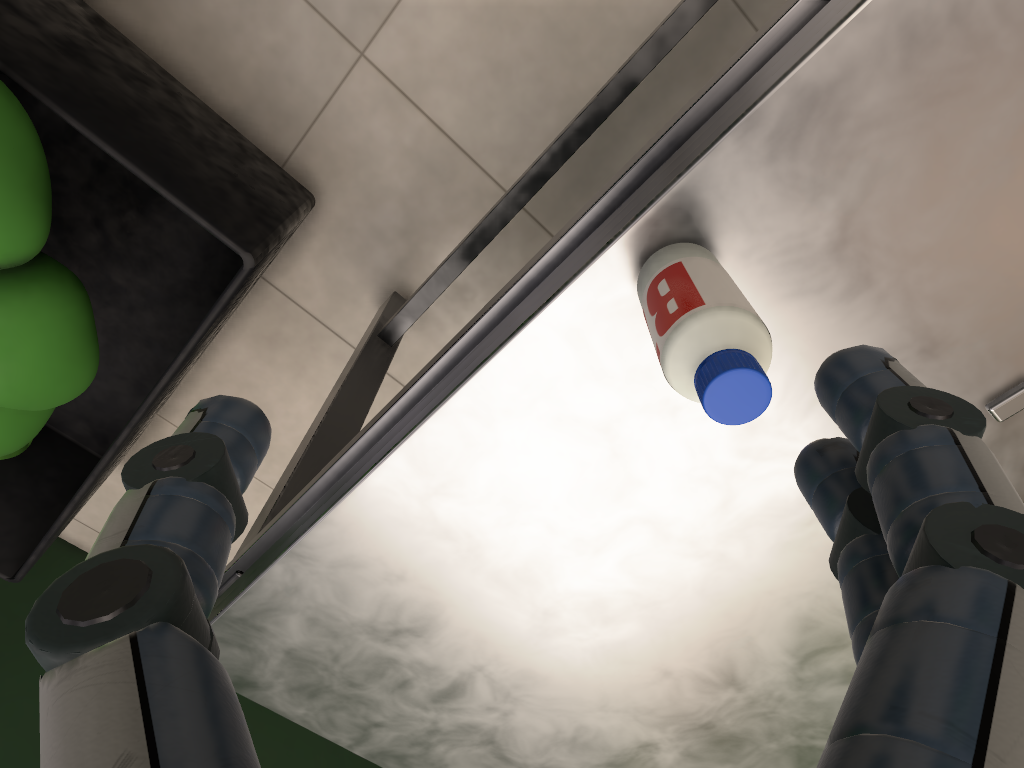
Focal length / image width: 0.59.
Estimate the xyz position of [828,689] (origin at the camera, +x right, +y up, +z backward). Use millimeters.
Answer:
(321, -309, -627)

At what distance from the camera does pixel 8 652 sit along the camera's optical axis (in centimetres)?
152.8

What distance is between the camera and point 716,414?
0.960 ft

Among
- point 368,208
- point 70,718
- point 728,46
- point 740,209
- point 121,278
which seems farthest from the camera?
point 121,278

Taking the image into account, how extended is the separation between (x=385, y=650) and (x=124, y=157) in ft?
2.456

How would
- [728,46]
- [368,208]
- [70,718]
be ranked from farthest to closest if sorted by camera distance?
[368,208]
[728,46]
[70,718]

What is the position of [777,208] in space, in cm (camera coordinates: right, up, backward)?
(16.7, 11.0, -39.0)

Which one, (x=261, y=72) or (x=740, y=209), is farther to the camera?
(x=261, y=72)

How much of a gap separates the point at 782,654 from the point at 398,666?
0.384 m

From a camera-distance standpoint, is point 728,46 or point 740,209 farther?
point 728,46

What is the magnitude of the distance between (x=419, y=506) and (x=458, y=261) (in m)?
0.642

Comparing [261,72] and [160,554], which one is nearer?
[160,554]

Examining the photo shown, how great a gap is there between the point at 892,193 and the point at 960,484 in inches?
14.98

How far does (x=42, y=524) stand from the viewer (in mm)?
1414

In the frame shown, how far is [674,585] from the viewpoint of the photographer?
0.562 metres

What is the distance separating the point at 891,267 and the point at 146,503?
446mm

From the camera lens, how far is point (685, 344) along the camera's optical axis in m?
0.310

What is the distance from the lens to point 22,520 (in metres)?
1.391

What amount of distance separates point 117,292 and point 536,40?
40.65 inches

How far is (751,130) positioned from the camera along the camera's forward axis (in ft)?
1.206

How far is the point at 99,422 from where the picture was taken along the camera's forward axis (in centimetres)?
154.4

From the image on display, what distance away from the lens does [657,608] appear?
579 millimetres

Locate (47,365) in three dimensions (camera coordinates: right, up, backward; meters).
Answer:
(-0.641, 0.026, -0.854)
